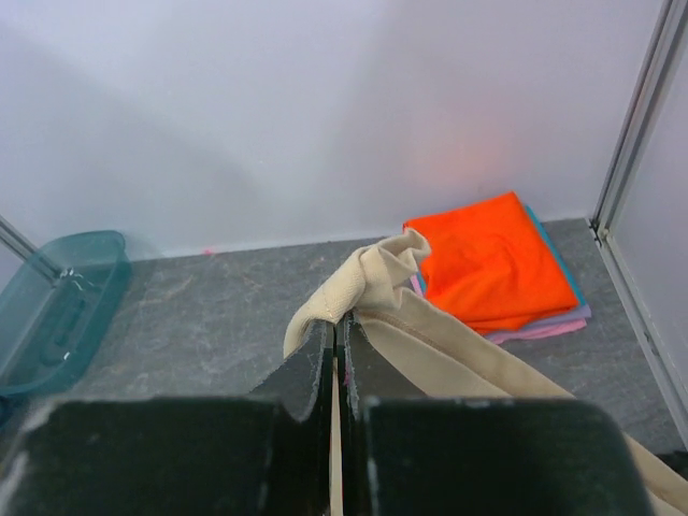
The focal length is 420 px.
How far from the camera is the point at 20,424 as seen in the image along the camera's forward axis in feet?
2.35

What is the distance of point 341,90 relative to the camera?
24.48 inches

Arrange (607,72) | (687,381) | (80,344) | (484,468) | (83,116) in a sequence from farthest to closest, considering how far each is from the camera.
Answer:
(80,344) → (83,116) → (607,72) → (687,381) → (484,468)

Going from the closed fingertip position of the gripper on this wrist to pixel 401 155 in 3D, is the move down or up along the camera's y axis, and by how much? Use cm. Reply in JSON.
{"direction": "up", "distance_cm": 19.3}

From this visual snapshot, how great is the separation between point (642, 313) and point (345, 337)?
2.221 feet

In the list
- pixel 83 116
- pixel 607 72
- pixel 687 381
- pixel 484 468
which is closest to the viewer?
pixel 484 468

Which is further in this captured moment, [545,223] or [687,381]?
[545,223]

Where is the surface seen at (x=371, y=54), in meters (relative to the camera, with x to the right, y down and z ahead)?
(0.041, -0.284, 0.580)

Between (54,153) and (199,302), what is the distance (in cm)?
37.1

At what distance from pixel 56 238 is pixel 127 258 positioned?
202 millimetres

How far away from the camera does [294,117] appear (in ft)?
2.17

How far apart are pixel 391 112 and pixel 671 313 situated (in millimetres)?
496

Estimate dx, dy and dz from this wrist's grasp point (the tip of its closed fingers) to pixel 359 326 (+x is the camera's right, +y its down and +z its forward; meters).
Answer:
(0.007, -0.001, -0.025)

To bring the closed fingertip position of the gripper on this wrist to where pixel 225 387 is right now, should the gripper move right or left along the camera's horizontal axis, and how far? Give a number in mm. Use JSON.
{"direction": "left", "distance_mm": 187}

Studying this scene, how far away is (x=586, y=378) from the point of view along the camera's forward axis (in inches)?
22.38

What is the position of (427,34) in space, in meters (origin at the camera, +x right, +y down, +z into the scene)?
(0.114, -0.299, 0.556)

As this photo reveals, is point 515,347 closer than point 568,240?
Yes

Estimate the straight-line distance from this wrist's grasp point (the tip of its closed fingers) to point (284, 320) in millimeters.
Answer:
607

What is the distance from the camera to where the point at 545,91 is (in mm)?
600

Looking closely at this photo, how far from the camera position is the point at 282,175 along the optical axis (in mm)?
748

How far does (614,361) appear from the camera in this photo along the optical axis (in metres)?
0.57

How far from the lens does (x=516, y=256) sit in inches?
25.03

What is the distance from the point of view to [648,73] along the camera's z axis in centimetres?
55.9

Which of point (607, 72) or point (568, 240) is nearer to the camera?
point (607, 72)

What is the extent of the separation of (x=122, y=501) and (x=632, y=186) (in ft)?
2.63

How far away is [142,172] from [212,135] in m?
0.17

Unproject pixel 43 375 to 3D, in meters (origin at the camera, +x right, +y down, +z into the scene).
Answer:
(-0.556, 0.217, 0.774)
